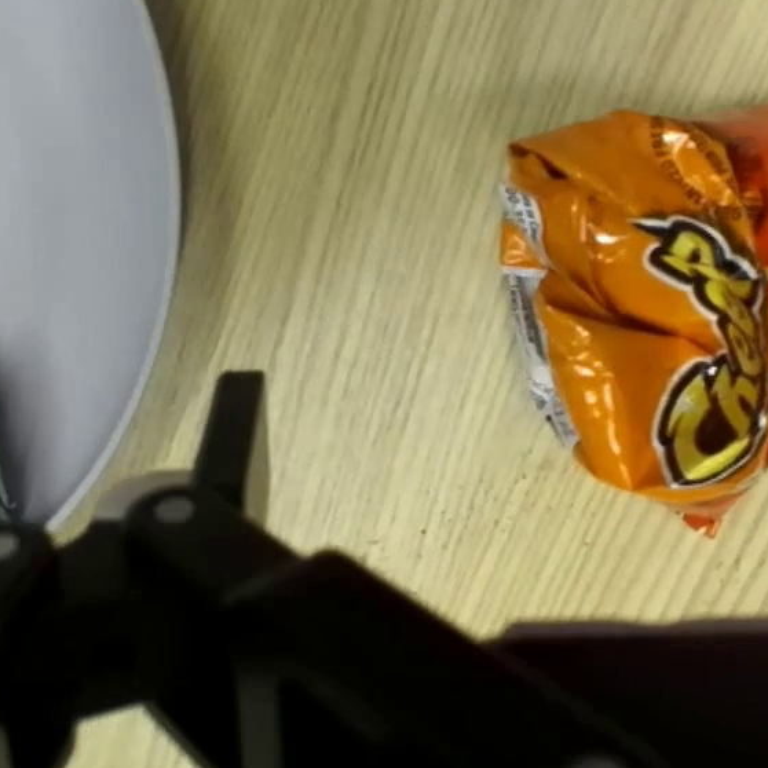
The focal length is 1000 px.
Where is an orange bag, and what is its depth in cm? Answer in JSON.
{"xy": [673, 231], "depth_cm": 19.8}
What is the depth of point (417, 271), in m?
0.26
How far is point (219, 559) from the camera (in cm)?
10.2
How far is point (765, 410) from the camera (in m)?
0.20
